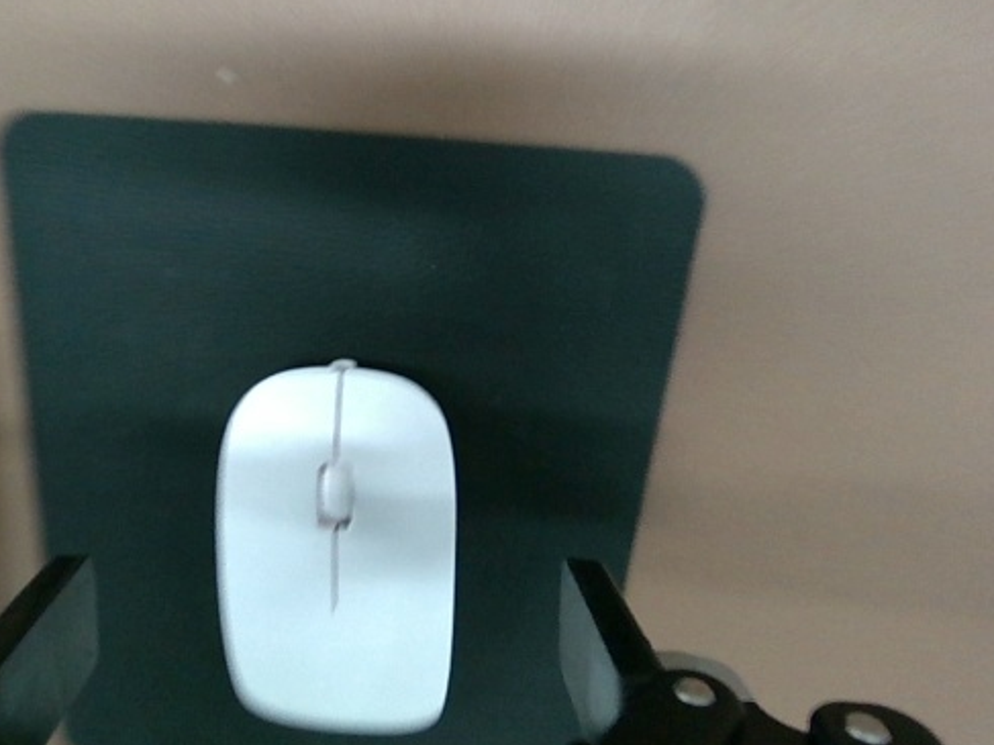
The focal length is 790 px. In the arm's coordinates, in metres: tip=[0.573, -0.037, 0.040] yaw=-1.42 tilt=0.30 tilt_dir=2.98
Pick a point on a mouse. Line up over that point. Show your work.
Mouse: at (335, 488)
Where the gripper would land: (352, 472)
Error right in the picture: about -0.005 m
Error up in the picture: about -0.003 m
Picture right, in the arm's axes = (cos(yaw), sin(yaw)) = (cos(-1.42), sin(-1.42)) = (0.150, -0.989)
Picture up, in the arm's axes = (-sin(yaw), cos(yaw)) = (0.989, 0.150)
Move = error right * picture right + error up * picture up = -0.005 * (0.150, -0.989) + (-0.003) * (0.989, 0.150) = (-0.004, 0.004) m
Target = tip + move = (0.573, -0.037) + (-0.004, 0.004) = (0.569, -0.033) m
Length of the move = sqrt((-0.004)^2 + 0.004^2) = 0.006 m
Lined up already (within 0.02 m)? 0.006 < 0.02, so yes
